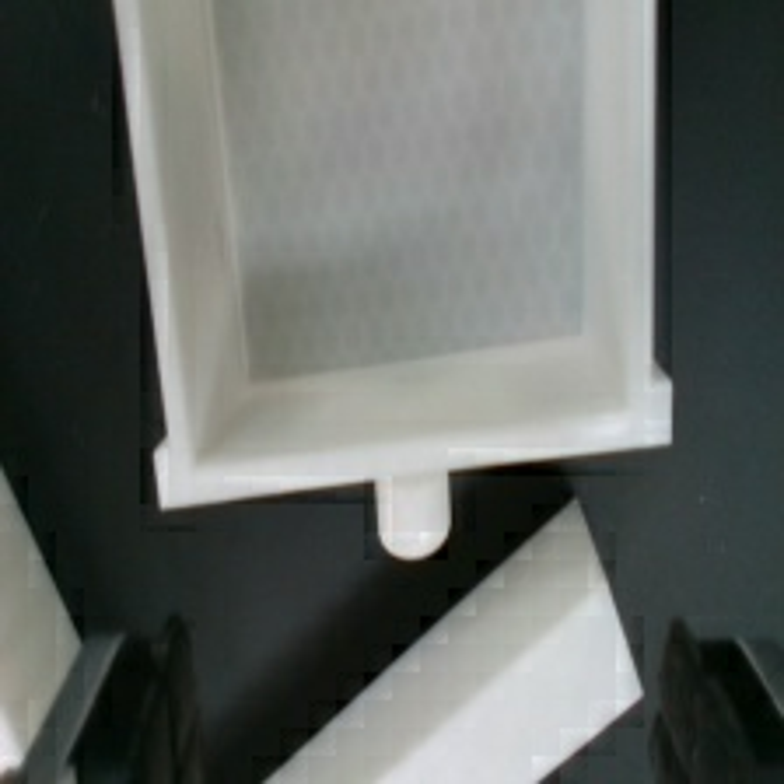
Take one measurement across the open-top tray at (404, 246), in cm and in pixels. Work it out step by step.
Actual size ≈ 10.5 cm
Opposite edges: (148, 284), (652, 265)
Size in the image = sqrt((652 - 148)^2 + (284 - 265)^2) = 504 px
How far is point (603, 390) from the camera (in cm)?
12.4
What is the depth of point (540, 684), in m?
0.14
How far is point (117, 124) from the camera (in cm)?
15.5
